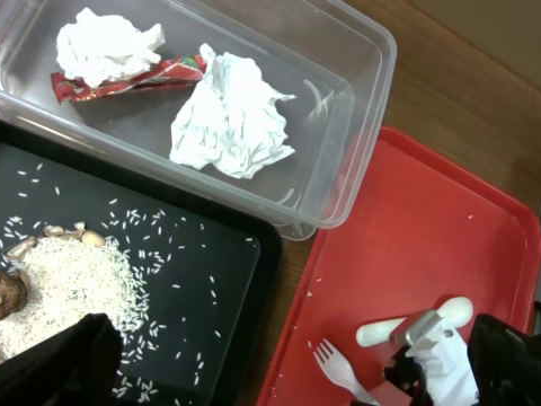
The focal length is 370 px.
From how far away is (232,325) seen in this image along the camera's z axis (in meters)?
0.341

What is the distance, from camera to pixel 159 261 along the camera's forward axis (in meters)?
0.330

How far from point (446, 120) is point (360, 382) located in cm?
32.9

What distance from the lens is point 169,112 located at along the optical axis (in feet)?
1.151

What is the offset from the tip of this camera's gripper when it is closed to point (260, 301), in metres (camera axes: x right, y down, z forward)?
(-0.014, 0.055, 0.238)

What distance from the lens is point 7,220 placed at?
0.304 metres

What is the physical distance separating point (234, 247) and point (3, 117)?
21.8 centimetres

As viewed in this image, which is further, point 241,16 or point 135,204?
point 241,16

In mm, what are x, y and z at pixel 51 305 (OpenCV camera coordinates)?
(-173, 81, 299)

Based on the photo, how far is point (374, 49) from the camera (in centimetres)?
32.3

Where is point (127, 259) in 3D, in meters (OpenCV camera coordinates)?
(-0.122, 0.049, 0.323)

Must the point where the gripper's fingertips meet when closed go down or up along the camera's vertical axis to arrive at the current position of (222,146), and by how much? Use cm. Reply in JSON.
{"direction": "up", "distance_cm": 8.7}

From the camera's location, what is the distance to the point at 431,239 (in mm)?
413

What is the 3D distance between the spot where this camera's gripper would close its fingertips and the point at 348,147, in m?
0.237

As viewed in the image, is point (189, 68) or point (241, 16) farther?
point (241, 16)

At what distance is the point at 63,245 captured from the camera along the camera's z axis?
310mm

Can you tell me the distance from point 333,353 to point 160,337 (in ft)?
0.538

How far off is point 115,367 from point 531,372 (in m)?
0.096

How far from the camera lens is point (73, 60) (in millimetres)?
310

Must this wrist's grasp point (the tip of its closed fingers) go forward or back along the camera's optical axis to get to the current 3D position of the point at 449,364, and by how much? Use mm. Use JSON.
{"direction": "forward", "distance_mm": 169}

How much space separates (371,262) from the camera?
0.387 meters

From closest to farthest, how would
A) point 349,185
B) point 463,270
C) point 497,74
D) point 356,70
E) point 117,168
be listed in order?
point 349,185 < point 117,168 < point 356,70 < point 463,270 < point 497,74

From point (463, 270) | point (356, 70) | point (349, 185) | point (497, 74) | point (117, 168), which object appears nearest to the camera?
point (349, 185)

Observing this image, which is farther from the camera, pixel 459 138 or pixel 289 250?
pixel 459 138

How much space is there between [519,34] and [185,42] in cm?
41.2

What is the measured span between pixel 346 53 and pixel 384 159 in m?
0.125

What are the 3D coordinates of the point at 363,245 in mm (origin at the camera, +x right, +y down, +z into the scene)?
(100, 45, 388)
